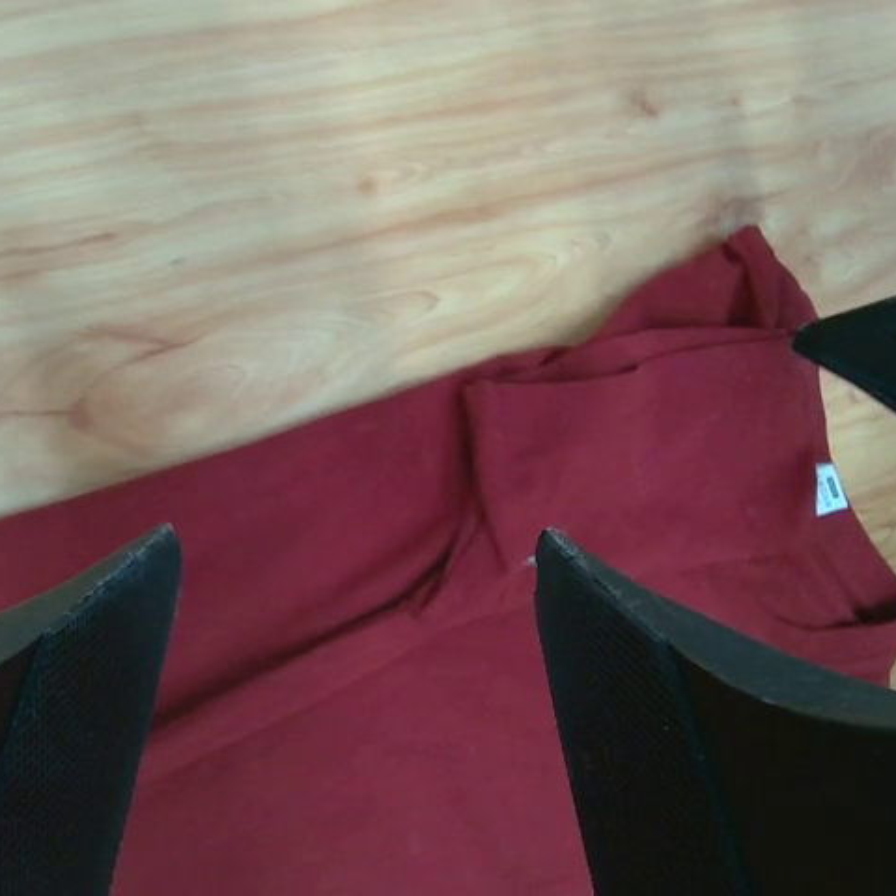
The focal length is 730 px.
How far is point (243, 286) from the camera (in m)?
0.276
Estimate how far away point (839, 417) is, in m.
0.388
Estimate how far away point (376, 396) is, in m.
0.296
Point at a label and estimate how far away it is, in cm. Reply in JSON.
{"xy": [829, 493], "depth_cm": 36.3}
